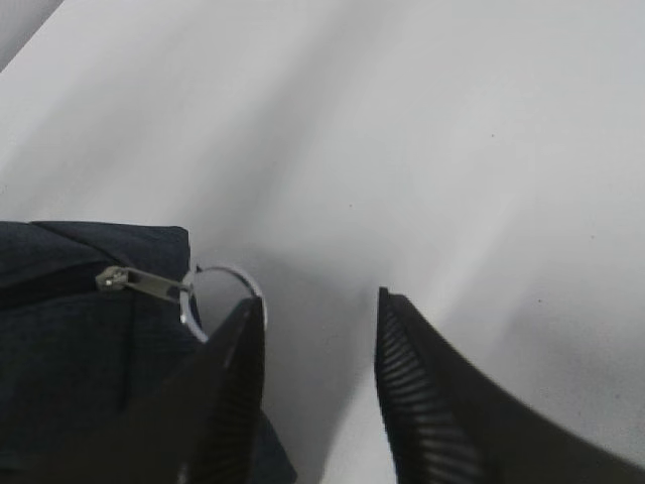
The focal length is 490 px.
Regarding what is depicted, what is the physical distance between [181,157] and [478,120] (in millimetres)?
211

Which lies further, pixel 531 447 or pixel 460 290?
pixel 460 290

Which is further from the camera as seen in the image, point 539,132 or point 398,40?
point 398,40

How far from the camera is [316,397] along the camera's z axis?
205mm

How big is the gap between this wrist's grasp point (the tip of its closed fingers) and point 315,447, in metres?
0.096

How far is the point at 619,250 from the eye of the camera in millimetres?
176

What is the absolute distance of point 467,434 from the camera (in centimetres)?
6.5

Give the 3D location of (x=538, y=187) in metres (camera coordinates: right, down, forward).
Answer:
(0.088, -0.015, 0.204)

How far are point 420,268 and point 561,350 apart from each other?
0.063 meters

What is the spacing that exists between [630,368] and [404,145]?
140 mm

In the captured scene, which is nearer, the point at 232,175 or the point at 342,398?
the point at 342,398

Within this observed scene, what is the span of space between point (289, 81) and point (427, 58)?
9.9 centimetres

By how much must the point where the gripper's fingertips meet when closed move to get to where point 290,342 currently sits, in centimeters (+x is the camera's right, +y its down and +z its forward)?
(-1.4, 2.9, 10.5)

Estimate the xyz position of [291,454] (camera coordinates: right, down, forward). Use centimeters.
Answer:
(-1.3, 9.2, 19.9)

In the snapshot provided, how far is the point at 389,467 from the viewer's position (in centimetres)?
17.9

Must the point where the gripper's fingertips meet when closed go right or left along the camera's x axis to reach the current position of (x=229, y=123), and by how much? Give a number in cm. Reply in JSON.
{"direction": "left", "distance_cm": 6.5}

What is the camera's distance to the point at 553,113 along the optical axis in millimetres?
219

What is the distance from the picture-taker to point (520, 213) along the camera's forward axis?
20.2 cm

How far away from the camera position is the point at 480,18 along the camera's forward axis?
0.892ft

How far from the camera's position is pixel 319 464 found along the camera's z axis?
0.190 meters

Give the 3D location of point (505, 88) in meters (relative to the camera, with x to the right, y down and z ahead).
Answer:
(0.087, -0.065, 0.239)

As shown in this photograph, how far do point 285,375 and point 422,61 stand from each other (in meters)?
0.183

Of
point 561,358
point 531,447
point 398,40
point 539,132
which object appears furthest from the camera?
point 398,40

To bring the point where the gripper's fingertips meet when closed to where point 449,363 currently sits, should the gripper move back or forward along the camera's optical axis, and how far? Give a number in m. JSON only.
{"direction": "back", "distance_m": 0.036}

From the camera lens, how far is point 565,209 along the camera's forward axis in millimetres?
193

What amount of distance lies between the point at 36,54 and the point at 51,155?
263 millimetres

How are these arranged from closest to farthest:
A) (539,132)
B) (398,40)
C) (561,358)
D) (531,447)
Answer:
(531,447)
(561,358)
(539,132)
(398,40)
